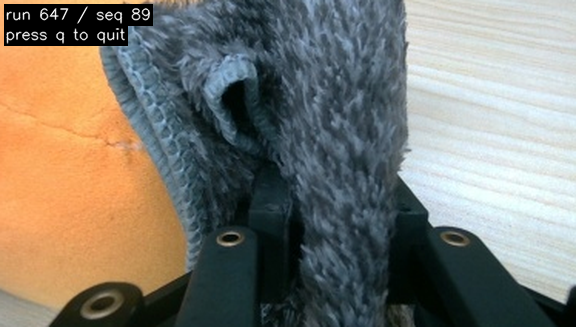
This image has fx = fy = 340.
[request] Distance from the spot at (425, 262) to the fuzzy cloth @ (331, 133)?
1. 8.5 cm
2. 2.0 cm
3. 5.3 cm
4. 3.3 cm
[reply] 4
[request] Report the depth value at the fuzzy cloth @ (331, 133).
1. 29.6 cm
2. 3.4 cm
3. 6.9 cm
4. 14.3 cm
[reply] 3
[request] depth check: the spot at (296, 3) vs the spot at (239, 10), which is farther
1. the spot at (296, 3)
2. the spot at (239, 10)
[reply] 2
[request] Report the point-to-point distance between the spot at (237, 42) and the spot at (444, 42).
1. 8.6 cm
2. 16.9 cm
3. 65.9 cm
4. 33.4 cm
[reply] 2
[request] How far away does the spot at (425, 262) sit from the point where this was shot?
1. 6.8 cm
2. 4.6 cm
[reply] 1
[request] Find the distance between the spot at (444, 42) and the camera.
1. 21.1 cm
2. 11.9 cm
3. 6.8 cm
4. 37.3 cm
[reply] 1
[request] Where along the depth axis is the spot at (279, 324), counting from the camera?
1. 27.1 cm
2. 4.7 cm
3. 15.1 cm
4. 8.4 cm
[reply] 4
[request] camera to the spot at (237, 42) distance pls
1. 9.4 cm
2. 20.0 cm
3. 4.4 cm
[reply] 1
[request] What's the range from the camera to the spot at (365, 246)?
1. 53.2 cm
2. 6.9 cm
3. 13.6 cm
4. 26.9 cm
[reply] 2
